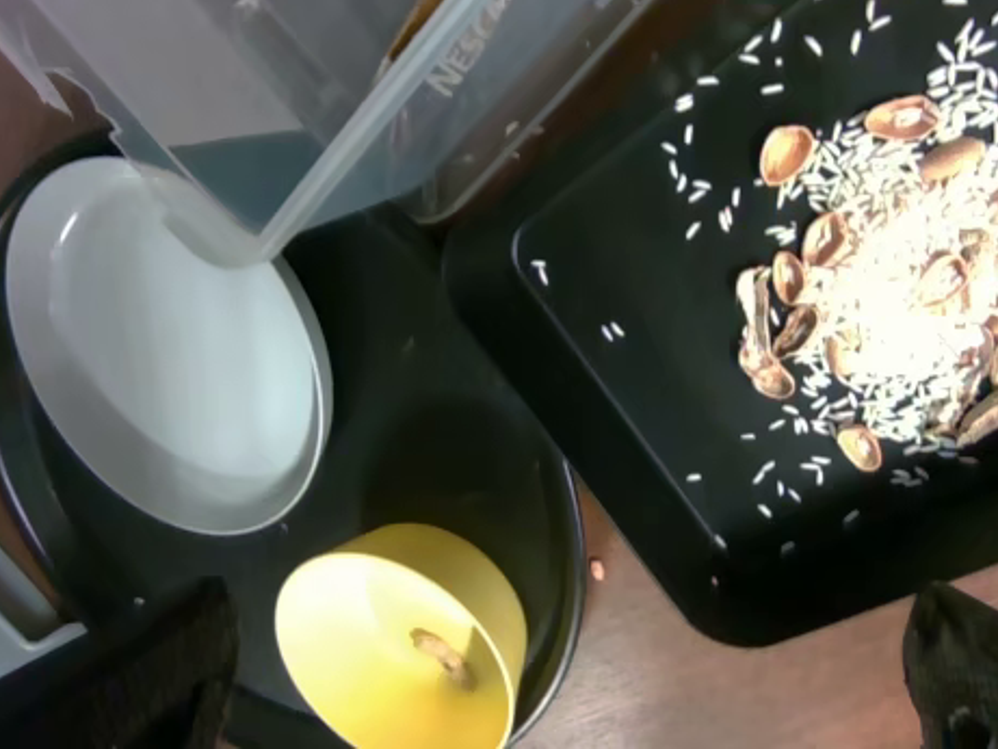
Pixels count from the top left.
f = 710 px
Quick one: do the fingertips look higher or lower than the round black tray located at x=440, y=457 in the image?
lower

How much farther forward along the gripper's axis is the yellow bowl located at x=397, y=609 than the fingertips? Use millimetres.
196 millimetres

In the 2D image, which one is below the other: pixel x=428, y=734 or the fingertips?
pixel x=428, y=734

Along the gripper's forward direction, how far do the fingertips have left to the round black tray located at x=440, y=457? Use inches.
7.9 inches

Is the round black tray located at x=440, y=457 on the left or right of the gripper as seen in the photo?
left

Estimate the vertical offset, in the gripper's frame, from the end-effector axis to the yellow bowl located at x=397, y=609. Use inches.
down by 7.5 inches

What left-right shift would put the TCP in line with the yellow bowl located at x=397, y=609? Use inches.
left by 3.4 inches

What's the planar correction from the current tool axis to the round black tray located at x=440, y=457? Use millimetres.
left by 59 millimetres, down by 104 millimetres

